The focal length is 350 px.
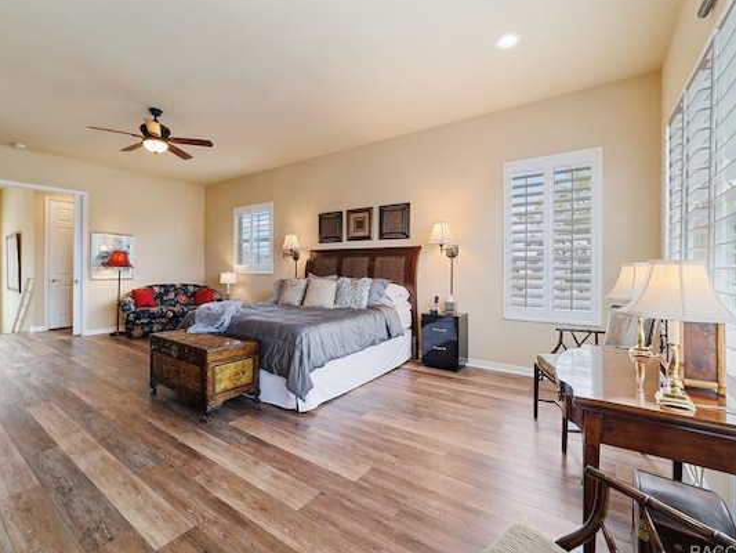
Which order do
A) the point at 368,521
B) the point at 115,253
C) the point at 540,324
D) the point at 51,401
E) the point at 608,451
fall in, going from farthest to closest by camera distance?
the point at 115,253, the point at 540,324, the point at 51,401, the point at 608,451, the point at 368,521

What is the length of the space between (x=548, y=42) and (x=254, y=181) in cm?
536

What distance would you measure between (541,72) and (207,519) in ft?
14.2

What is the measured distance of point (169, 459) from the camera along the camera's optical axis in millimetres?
2204

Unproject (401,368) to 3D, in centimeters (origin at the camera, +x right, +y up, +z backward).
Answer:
(39, -114, -436)

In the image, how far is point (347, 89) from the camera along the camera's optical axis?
3585 millimetres

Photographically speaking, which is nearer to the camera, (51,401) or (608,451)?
(608,451)

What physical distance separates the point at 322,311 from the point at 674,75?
370 centimetres

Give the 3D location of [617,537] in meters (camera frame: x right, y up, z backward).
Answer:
(1.16, -1.22, -1.70)

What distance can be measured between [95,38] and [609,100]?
185 inches

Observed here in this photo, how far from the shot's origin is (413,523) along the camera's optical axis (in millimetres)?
1746

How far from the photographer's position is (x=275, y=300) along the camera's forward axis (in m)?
4.83

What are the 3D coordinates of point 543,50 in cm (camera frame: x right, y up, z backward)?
(148, 192, -303)

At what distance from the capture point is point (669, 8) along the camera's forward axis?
8.53ft

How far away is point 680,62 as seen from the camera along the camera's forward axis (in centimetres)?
268

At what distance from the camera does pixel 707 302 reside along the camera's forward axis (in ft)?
4.12

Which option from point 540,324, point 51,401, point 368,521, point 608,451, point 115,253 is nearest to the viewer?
point 368,521

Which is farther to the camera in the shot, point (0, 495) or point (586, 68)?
point (586, 68)

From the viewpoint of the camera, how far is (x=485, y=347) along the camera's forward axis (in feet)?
14.2

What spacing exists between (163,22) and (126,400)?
319cm

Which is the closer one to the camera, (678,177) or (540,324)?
(678,177)

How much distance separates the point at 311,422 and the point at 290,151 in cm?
424

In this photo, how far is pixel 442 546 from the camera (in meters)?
1.61
